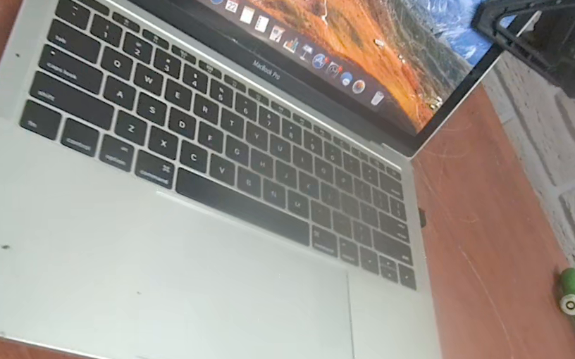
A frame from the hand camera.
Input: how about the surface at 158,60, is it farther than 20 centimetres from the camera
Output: yes
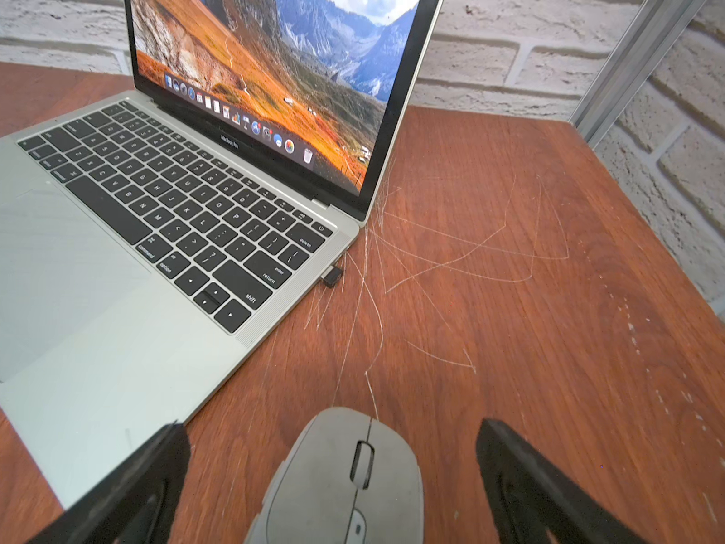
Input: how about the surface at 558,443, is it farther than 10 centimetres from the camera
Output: yes
